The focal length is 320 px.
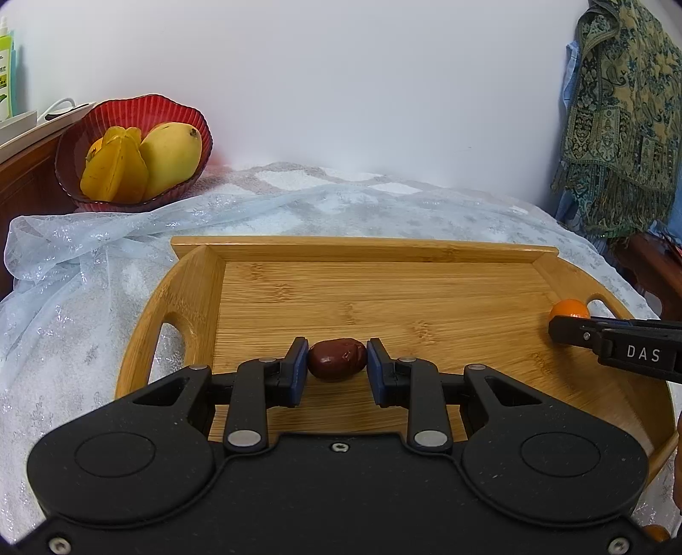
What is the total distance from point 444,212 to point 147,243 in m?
0.345

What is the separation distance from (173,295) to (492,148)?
24.86 inches

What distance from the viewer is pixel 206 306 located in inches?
7.30

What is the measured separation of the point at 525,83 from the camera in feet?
1.575

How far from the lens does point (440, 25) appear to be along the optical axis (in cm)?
40.7

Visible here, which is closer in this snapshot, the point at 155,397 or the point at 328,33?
the point at 155,397

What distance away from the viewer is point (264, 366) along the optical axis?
10.2 centimetres

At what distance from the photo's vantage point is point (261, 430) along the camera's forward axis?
0.064m

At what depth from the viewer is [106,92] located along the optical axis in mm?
371

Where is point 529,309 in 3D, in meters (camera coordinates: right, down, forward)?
(0.162, 0.035, 0.235)

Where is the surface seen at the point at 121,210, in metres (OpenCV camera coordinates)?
(-0.230, -0.061, 0.274)

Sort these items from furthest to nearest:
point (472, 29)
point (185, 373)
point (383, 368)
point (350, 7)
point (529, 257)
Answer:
point (472, 29) > point (350, 7) > point (529, 257) > point (383, 368) > point (185, 373)

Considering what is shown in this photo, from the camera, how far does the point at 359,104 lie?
1.592 feet

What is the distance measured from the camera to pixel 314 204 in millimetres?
360

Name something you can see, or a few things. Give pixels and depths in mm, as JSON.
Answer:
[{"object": "red date", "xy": [337, 360], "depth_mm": 140}]

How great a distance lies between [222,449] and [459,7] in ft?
2.094

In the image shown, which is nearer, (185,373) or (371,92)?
(185,373)

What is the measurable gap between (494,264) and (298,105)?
39.0 centimetres
